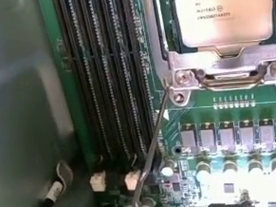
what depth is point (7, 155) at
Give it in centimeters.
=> 17.4 cm
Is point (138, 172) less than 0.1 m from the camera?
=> no
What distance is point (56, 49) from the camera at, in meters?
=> 0.204 m
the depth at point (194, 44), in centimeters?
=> 17.5 cm
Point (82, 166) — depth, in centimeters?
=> 23.1 cm
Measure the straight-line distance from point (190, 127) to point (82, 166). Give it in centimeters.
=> 7.3 cm
